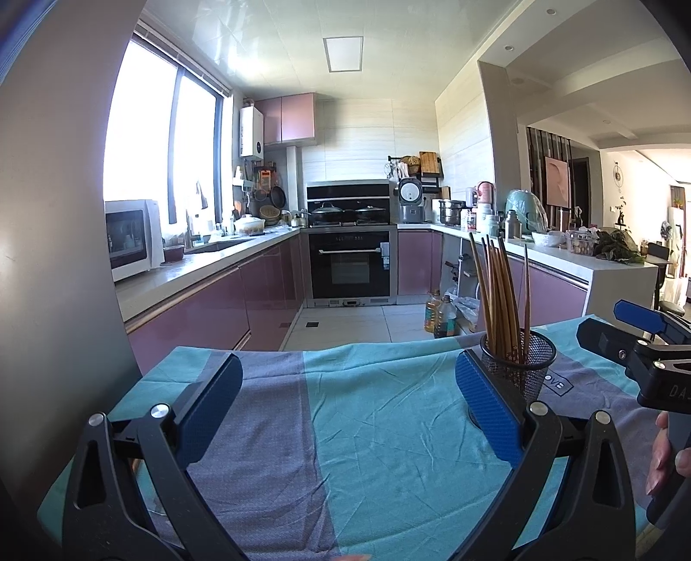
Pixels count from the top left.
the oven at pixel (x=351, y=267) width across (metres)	0.83
